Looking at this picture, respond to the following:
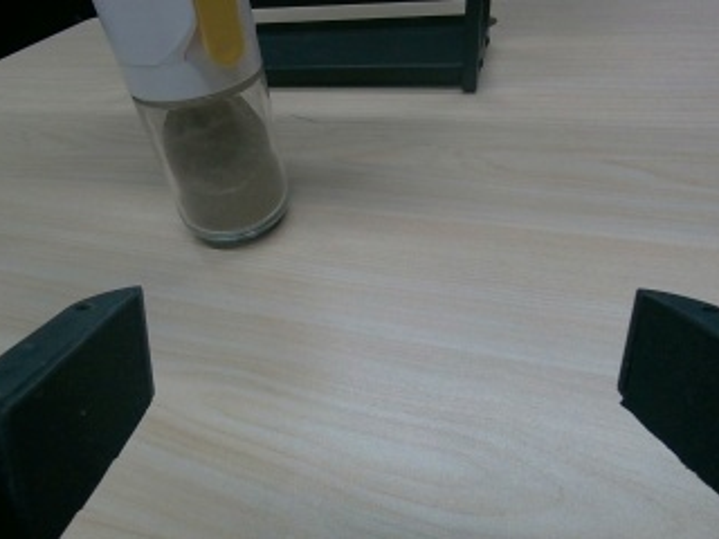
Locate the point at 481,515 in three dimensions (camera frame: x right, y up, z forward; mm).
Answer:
(35, -70, 140)

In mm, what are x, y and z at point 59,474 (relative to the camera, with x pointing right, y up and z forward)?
(-39, -27, 61)

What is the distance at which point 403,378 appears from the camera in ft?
0.579

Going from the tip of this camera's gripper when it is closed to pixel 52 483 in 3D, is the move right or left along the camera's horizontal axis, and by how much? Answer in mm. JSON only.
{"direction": "left", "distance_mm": 43}

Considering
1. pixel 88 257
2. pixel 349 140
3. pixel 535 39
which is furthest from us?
pixel 535 39

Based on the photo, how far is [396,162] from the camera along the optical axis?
291 mm

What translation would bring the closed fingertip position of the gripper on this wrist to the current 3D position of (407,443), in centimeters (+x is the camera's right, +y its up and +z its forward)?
(1.2, -4.8, 4.5)

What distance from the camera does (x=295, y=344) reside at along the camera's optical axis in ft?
0.630

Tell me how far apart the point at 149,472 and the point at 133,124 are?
293mm

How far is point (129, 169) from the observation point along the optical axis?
1.023 feet

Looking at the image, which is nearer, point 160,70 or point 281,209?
point 160,70

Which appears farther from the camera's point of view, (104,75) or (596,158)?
(104,75)

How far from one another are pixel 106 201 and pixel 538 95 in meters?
0.291

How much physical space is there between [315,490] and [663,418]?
100 mm

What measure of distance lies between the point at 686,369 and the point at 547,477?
0.082 meters

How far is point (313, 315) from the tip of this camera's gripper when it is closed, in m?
0.094

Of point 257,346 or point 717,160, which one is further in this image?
point 717,160

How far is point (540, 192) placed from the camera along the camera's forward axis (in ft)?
0.842

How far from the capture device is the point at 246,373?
182 mm

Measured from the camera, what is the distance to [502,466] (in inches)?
5.91

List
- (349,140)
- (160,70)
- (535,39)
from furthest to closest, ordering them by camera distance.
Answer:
(535,39)
(349,140)
(160,70)

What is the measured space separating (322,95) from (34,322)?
0.256 meters

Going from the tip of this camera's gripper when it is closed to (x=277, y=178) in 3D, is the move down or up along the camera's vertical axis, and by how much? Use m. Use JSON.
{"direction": "up", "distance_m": 0.054}

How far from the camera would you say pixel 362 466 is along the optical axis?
0.153 m

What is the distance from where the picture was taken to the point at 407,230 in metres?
0.241

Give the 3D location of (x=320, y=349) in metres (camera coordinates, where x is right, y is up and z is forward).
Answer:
(-0.015, -0.031, 0.189)

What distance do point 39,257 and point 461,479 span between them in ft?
0.770
